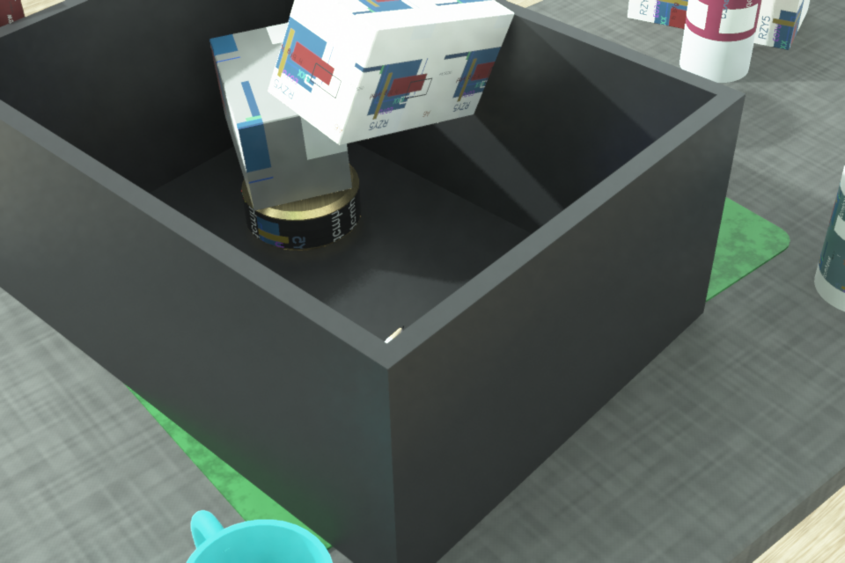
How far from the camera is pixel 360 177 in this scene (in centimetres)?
90.0

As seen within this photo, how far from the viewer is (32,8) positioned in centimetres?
291.6

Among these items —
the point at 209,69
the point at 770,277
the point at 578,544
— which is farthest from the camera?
the point at 209,69

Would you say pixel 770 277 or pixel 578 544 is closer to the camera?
pixel 578 544

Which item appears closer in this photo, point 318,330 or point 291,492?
point 318,330

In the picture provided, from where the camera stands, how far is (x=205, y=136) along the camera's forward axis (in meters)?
0.906

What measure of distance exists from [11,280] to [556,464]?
15.29 inches

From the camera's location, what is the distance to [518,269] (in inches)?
21.79

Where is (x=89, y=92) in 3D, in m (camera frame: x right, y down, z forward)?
(-0.231, -0.131, 0.804)

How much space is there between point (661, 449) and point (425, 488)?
0.179 m

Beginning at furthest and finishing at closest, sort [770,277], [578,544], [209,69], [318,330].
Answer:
[209,69] > [770,277] > [578,544] > [318,330]

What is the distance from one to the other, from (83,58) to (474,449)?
396mm

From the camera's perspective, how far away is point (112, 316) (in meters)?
0.693

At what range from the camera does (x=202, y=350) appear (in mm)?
627

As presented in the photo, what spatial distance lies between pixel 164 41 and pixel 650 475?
456 mm

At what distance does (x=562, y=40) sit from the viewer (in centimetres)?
73.0

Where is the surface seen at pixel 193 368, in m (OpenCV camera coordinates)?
(-0.128, 0.048, 0.648)

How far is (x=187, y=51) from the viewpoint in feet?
2.803

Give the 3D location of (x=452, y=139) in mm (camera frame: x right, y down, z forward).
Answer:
(22, -104, 851)

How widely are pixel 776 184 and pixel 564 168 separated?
207 mm

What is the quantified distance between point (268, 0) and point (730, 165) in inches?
15.33

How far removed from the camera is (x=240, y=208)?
87.1cm
